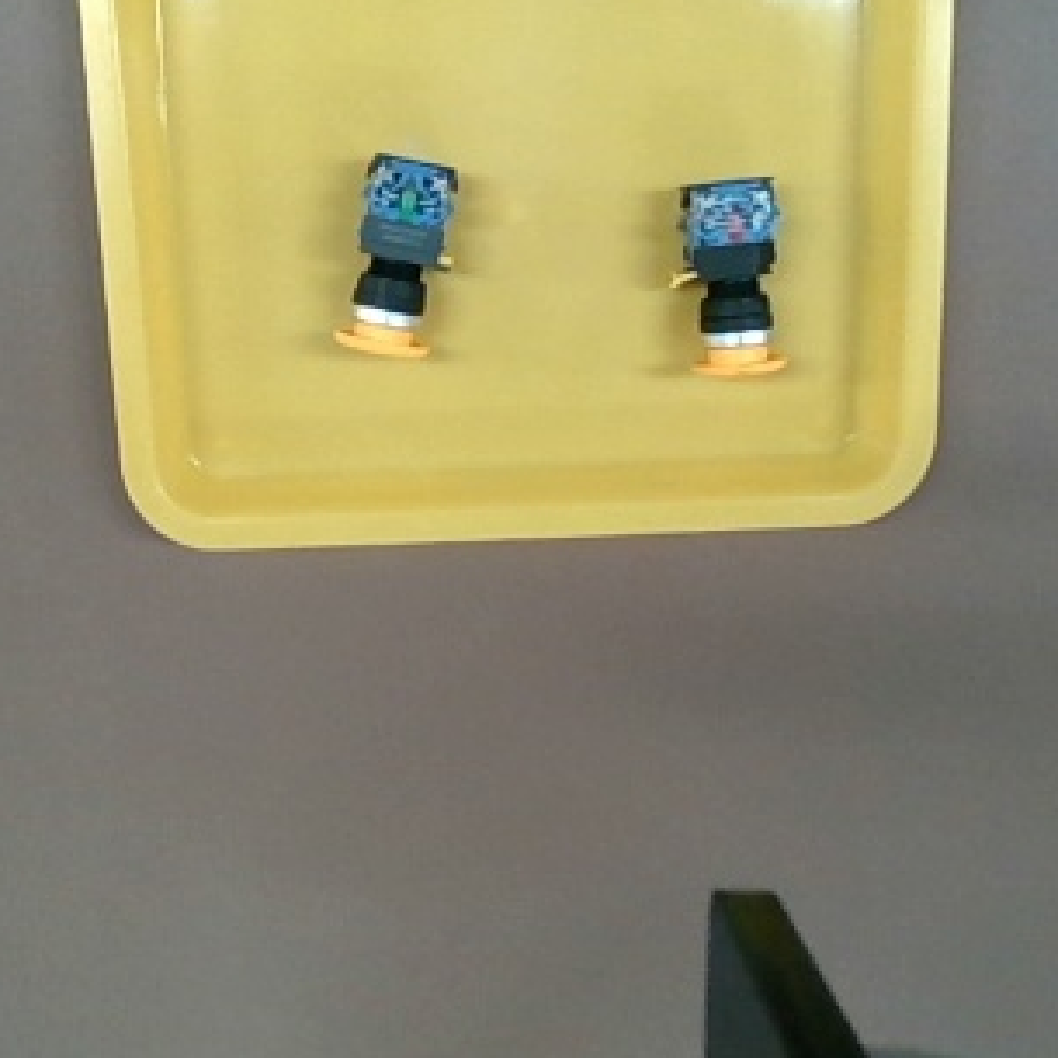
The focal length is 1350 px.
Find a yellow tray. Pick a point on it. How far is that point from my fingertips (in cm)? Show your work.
Where the fingertips would meet: at (326, 920), depth ≈ 16.4 cm
Yellow tray: at (594, 29), depth ≈ 53.9 cm
Ahead = object depth - fingertip depth = 53.9 - 16.4 = 37.5 cm
Right of the fingertips ≈ 8.3 cm
Down from the fingertips ≈ -22.1 cm
Total distance = √(ahead² + right² + down²) = √(37.5² + 8.3² + (-22.1)²) = 44.3 cm
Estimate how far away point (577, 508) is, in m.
0.558
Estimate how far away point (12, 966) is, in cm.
63.0
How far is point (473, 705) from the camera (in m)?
0.599
